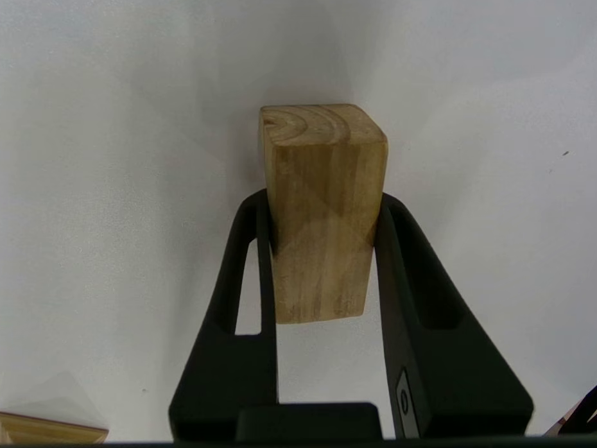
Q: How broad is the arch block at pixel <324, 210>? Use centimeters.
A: approx. 2.7 cm
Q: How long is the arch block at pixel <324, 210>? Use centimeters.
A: approx. 6.2 cm
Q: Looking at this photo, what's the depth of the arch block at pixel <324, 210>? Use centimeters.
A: approx. 10.2 cm
